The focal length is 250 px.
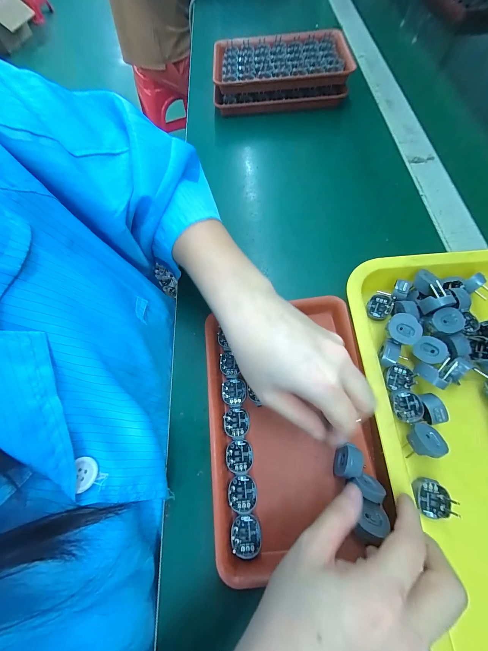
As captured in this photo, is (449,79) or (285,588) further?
(449,79)

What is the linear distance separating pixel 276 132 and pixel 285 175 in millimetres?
114

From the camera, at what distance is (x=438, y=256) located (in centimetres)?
27.5

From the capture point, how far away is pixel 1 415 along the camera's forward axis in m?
0.133

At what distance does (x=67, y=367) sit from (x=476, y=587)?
0.337 meters

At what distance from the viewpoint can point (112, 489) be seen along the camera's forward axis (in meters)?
0.170

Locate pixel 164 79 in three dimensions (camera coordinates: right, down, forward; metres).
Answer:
(-0.360, -1.115, 1.139)

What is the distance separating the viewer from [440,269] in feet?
0.905

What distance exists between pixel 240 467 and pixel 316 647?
0.115 metres

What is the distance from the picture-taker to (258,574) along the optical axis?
0.646ft

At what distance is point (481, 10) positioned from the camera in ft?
1.932

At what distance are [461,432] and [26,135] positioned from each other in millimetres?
409

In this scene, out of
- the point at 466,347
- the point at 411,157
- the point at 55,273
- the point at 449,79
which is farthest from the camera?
the point at 449,79

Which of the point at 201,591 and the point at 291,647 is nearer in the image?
the point at 291,647

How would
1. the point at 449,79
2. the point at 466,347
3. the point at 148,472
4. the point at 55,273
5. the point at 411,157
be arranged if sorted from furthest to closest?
the point at 449,79 → the point at 411,157 → the point at 466,347 → the point at 148,472 → the point at 55,273

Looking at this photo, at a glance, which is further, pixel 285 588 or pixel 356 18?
pixel 356 18

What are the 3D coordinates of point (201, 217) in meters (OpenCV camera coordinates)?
(-0.037, -0.093, 0.215)

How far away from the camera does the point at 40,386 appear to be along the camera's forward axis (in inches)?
5.87

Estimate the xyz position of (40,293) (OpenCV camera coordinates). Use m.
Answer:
(-0.125, -0.020, 0.153)

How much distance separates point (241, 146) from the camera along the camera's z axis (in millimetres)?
573

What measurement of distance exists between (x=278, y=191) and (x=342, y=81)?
0.847 feet

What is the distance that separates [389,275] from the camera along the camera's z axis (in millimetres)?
285

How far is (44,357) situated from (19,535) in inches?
3.67
